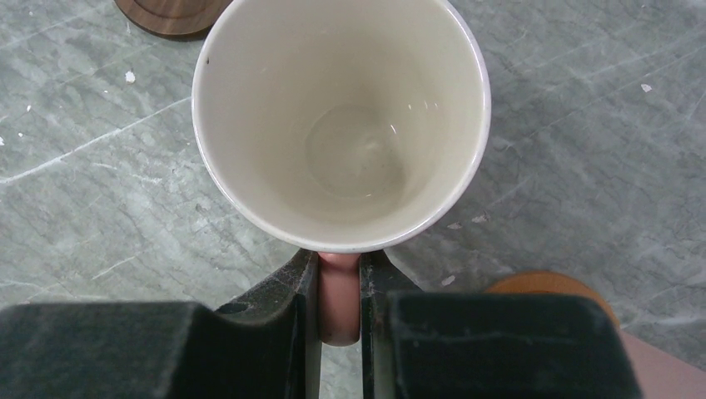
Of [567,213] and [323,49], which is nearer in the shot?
[323,49]

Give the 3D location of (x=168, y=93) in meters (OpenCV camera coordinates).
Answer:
(-0.116, -0.063, 0.217)

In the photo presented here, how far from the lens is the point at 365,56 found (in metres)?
0.136

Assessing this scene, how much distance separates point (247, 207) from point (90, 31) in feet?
0.689

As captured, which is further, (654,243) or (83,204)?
(83,204)

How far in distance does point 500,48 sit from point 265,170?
0.511 feet

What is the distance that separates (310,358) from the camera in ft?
0.304

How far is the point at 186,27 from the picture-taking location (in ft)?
0.688

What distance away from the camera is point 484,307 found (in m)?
0.033

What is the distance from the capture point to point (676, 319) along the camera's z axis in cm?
19.9

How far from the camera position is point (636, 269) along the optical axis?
200mm

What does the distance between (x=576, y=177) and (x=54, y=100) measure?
31.6 centimetres

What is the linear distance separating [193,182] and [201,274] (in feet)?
0.183

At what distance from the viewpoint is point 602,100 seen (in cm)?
20.0

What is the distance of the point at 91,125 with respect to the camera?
0.221 m

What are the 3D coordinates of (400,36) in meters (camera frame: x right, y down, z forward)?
(0.013, -0.053, 0.118)

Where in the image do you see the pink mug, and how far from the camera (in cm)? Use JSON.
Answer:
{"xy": [342, 125], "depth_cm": 19.3}

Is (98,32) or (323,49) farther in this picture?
(98,32)
